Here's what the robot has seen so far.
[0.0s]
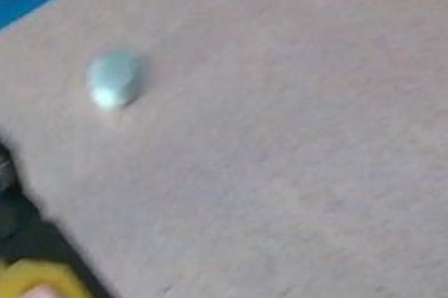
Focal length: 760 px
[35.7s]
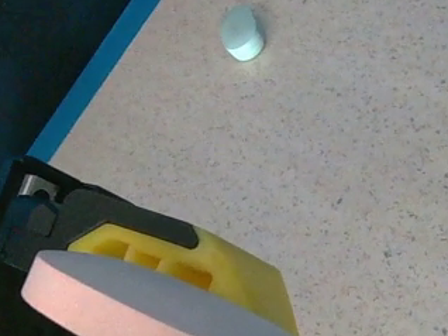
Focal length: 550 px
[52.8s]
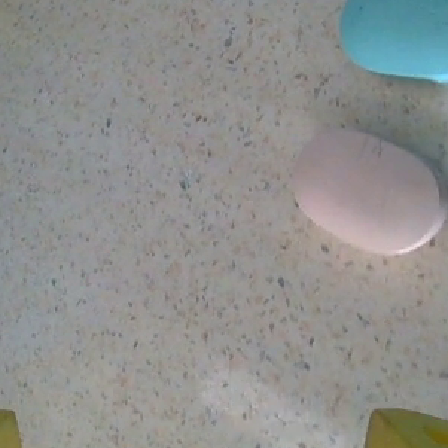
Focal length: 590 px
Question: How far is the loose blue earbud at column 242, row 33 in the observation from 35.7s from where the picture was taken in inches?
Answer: 21.7

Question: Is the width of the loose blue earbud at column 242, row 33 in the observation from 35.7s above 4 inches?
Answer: no

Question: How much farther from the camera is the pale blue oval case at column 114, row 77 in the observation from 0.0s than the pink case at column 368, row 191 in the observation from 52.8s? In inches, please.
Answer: 18.0

